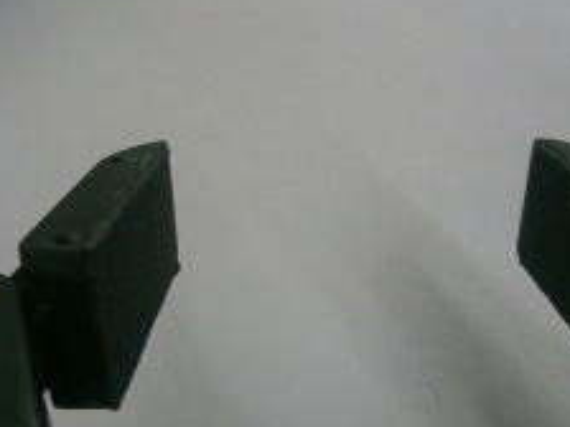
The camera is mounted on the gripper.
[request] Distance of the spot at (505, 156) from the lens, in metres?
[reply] 0.164 metres, roughly.
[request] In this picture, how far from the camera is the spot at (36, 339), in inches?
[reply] The camera is 2.9 inches from the spot at (36, 339).
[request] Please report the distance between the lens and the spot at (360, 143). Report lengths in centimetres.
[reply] 18.5 centimetres from the camera.
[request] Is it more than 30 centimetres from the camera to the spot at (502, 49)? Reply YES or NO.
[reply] NO
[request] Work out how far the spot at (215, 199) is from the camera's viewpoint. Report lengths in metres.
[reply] That's 0.193 metres.
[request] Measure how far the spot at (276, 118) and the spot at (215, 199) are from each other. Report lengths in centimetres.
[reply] It's about 3.9 centimetres.
